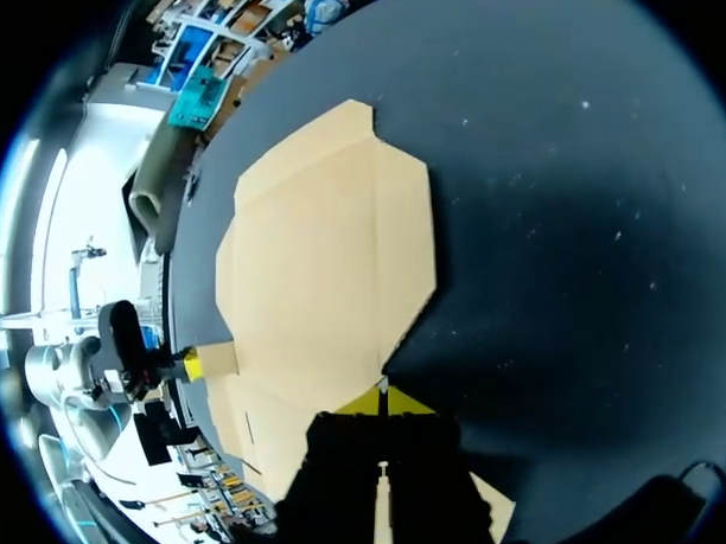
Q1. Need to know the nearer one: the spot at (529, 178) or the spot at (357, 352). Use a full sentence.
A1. In the comparison between the spot at (529, 178) and the spot at (357, 352), the closer to the camera is the spot at (529, 178).

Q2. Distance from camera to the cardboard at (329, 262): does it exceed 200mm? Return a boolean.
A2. False

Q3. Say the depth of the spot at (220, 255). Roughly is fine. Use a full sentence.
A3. The spot at (220, 255) appears at a camera distance of 281mm.

